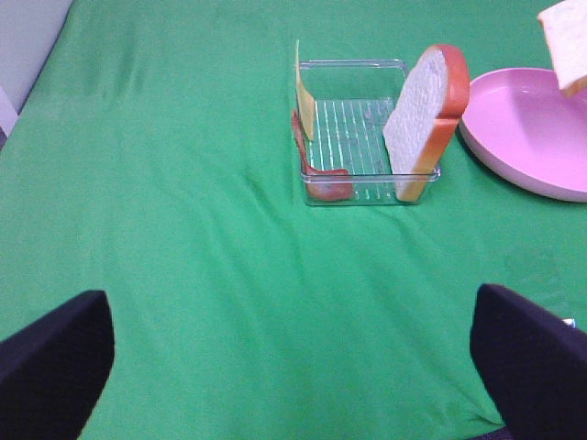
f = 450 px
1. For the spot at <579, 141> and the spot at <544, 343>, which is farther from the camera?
The spot at <579, 141>.
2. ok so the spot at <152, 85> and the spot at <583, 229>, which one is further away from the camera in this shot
The spot at <152, 85>.
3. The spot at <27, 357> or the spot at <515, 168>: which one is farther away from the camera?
The spot at <515, 168>.
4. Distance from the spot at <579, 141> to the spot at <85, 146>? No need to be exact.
About 22 inches.
